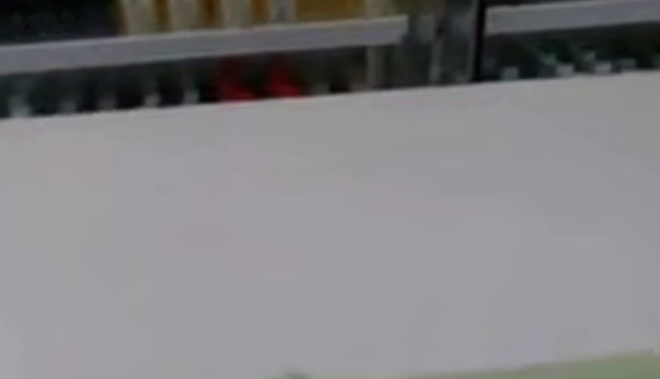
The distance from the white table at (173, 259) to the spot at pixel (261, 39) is 75.5 cm.
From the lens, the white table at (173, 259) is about 43.0 cm away.
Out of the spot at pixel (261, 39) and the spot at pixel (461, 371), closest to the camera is the spot at pixel (461, 371).
